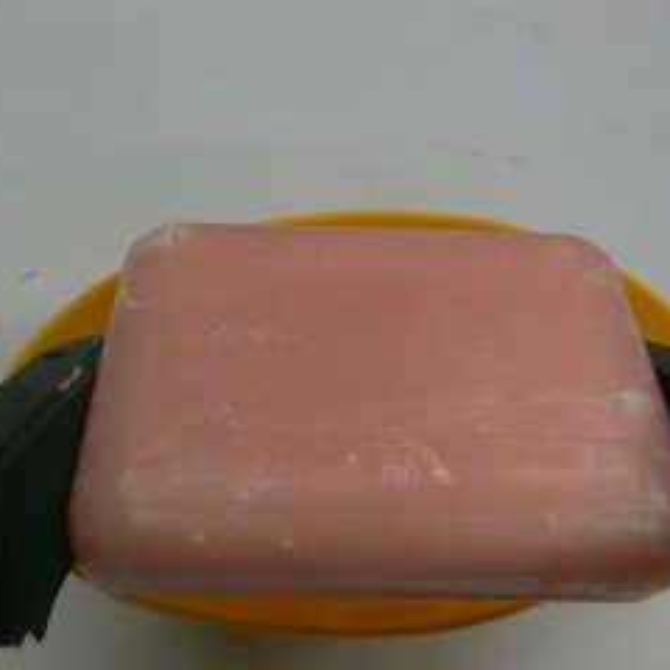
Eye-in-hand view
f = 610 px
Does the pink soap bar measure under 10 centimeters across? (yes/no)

yes

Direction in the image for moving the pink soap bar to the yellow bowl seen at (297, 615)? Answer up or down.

down

